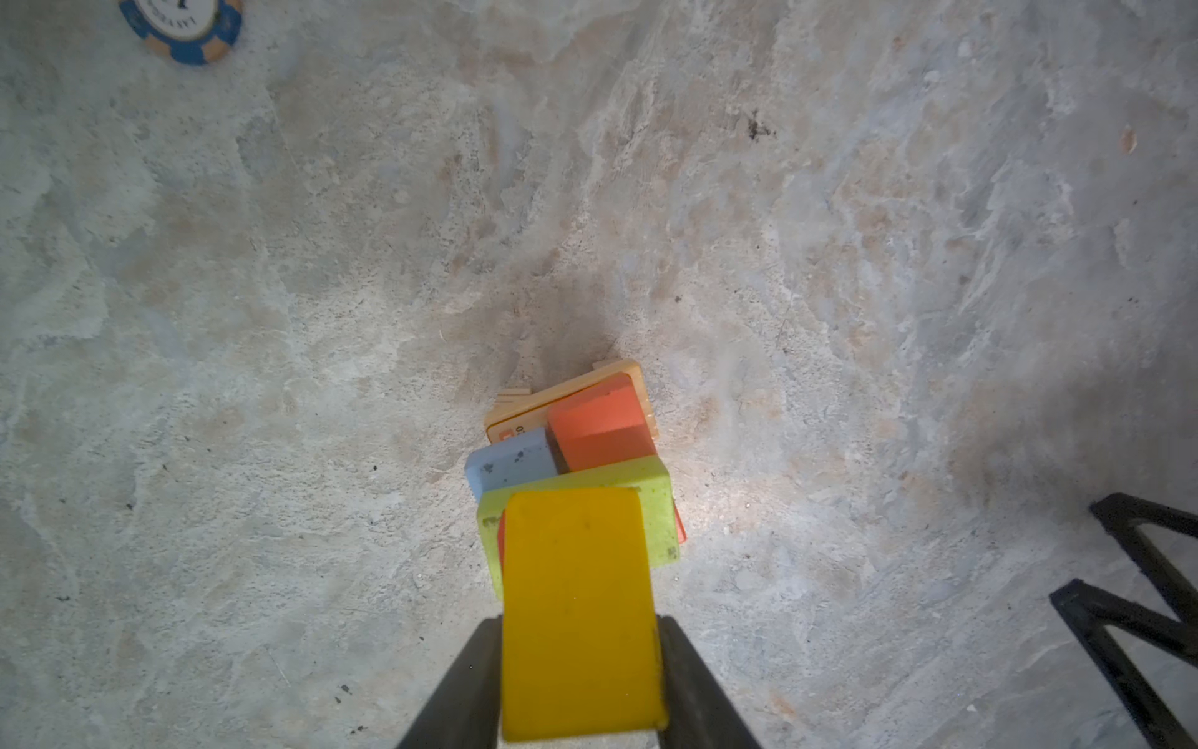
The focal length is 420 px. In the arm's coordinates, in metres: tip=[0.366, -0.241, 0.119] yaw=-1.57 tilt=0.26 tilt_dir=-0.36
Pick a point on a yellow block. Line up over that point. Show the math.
Yellow block: at (580, 682)
Going straight down, the gripper lands at: (574, 642)
Gap right in the image ≈ -0.001 m
Gap up in the image ≈ 0.007 m (as if seen from straight overhead; perspective puts the point's pixel below the landing spot)
Image right, in the arm's axes = (cos(yaw), sin(yaw)) = (cos(-1.57), sin(-1.57)) = (0.001, -1.000)
Image up, in the arm's axes = (-sin(yaw), cos(yaw)) = (1.000, 0.001)
Move = gap right × image right + gap up × image up = -0.001 × (0.001, -1.000) + 0.007 × (1.000, 0.001) = (0.007, 0.001) m
New position = tip + move = (0.366, -0.241) + (0.007, 0.001) = (0.373, -0.240) m
Length of the move = √(0.007² + 0.001²) = 0.007 m
Lined up before moving (within 0.02 m)? 0.007 < 0.02, so yes
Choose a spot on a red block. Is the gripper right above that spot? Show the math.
Red block: at (596, 419)
Going straight down, the gripper lands at: (574, 642)
Gap right in the image ≈ 0.012 m
Gap up in the image ≈ 0.033 m
Image right, in the arm's axes = (cos(yaw), sin(yaw)) = (cos(-1.57), sin(-1.57)) = (0.001, -1.000)
Image up, in the arm's axes = (-sin(yaw), cos(yaw)) = (1.000, 0.001)
Move = gap right × image right + gap up × image up = 0.012 × (0.001, -1.000) + 0.033 × (1.000, 0.001) = (0.033, -0.012) m
New position = tip + move = (0.366, -0.241) + (0.033, -0.012) = (0.399, -0.253) m
Length of the move = √(0.033² + (-0.012)²) = 0.035 m
Lined up (within 0.02 m)? 0.035 ≥ 0.02, so no
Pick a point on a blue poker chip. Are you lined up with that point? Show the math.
Blue poker chip: at (189, 29)
Going straight down, the gripper lands at: (574, 642)
Gap right in the image ≈ -0.126 m
Gap up in the image ≈ 0.157 m
Image right, in the arm's axes = (cos(yaw), sin(yaw)) = (cos(-1.57), sin(-1.57)) = (0.001, -1.000)
Image up, in the arm's axes = (-sin(yaw), cos(yaw)) = (1.000, 0.001)
Move = gap right × image right + gap up × image up = -0.126 × (0.001, -1.000) + 0.157 × (1.000, 0.001) = (0.157, 0.126) m
New position = tip + move = (0.366, -0.241) + (0.157, 0.126) = (0.523, -0.115) m
Length of the move = √(0.157² + 0.126²) = 0.201 m
Lined up (within 0.02 m)? 0.201 ≥ 0.02, so no
